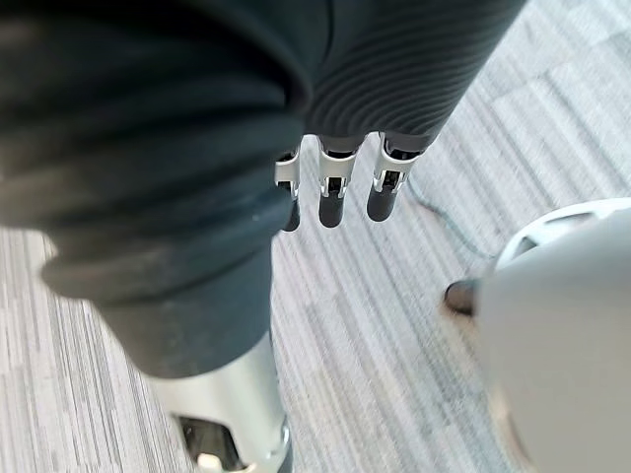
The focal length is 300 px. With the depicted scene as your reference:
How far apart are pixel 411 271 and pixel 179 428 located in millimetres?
535

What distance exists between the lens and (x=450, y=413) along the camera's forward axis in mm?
513

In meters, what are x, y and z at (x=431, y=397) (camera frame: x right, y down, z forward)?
(0.217, 0.262, 0.525)

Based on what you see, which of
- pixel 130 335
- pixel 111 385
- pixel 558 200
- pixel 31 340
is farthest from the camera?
pixel 31 340

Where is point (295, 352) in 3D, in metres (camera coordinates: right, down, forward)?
(-0.026, 0.218, 0.627)

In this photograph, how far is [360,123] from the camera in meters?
0.092

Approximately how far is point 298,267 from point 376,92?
1.870 ft

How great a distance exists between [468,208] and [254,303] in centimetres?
55.9

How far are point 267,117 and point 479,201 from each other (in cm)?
56.7

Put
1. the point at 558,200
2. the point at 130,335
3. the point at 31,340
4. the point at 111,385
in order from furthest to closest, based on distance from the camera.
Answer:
the point at 31,340
the point at 111,385
the point at 558,200
the point at 130,335

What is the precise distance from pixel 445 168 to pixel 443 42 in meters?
0.550

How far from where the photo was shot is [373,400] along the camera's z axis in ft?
1.835

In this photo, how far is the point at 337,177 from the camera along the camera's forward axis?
0.539ft

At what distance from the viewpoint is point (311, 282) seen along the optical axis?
2.057ft

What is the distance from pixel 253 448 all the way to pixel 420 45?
0.336 feet

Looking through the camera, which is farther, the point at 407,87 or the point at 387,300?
the point at 387,300

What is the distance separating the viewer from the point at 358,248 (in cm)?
59.6

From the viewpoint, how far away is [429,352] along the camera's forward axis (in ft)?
1.748

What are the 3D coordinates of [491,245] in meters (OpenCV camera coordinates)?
(0.316, -0.005, 0.514)

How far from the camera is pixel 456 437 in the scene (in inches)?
19.92

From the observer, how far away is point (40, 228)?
5.0 cm

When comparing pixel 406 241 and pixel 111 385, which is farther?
pixel 111 385
